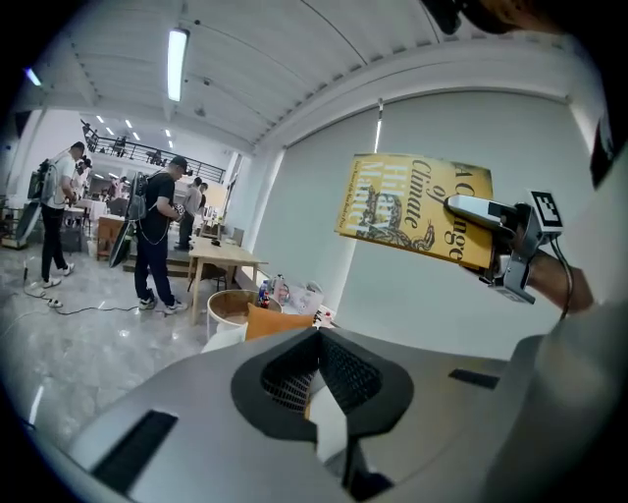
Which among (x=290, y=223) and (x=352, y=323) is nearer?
(x=352, y=323)

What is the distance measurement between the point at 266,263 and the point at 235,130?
2.73 m

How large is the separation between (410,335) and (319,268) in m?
0.90

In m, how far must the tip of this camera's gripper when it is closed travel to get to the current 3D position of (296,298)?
1.30

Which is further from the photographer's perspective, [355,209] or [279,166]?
[279,166]

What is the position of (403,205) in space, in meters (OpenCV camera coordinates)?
(0.125, -0.069, 0.194)

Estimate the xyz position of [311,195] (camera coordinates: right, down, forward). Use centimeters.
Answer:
(-6.4, -62.5, 154.1)

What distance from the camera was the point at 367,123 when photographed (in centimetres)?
112.1

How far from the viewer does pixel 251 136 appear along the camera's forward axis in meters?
2.34

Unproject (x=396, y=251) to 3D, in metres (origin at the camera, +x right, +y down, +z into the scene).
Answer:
(0.517, -0.006, 0.904)

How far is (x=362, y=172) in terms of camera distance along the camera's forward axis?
0.23 metres

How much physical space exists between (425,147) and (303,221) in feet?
4.19

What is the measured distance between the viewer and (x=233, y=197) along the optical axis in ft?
11.13

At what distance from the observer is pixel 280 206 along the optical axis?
1.96 meters

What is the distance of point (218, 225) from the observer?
2833mm

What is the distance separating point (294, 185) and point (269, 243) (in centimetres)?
86.5

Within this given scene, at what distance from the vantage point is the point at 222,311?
110.7cm

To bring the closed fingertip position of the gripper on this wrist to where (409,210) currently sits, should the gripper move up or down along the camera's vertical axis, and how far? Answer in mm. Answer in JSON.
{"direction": "up", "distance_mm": 114}

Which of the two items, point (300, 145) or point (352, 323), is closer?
point (352, 323)

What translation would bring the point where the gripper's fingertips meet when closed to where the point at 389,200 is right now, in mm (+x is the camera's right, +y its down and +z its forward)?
(100, -132, 95)

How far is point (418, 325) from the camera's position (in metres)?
0.77

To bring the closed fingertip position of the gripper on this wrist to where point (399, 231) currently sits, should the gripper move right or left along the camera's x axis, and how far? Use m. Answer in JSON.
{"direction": "right", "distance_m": 0.107}

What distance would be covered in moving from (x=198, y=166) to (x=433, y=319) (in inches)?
323.39

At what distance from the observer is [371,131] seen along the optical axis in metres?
1.09

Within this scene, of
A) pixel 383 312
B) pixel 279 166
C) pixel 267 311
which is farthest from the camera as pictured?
pixel 279 166

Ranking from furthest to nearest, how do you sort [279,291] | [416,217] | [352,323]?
[279,291]
[352,323]
[416,217]

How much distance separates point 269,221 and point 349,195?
2.08m
